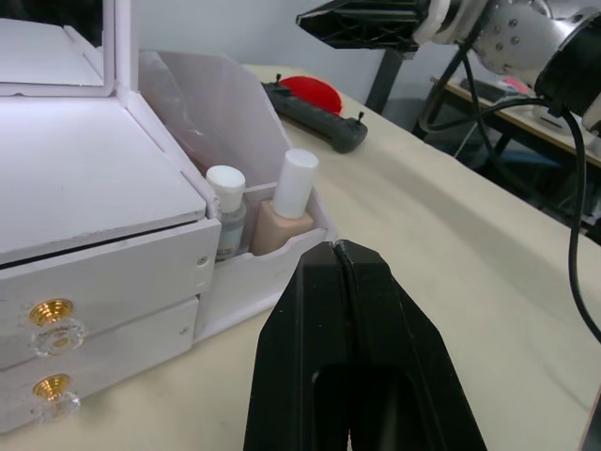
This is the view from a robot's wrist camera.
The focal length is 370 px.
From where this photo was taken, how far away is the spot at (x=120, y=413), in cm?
20.4
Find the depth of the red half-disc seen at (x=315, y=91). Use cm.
68.0
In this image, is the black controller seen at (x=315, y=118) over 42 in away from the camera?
No
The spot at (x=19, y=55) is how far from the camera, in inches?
9.1
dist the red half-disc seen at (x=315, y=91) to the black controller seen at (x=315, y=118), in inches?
5.8
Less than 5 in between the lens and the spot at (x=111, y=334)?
No
